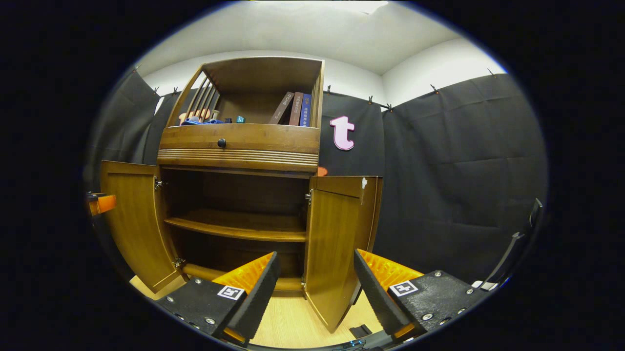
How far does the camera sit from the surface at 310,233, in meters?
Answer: 0.452 m
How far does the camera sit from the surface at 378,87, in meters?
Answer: 1.958 m
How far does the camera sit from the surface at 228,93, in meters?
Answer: 0.757 m
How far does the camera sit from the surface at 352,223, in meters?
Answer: 0.225 m
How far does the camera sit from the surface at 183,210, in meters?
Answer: 0.570 m
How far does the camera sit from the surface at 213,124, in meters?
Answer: 0.396 m
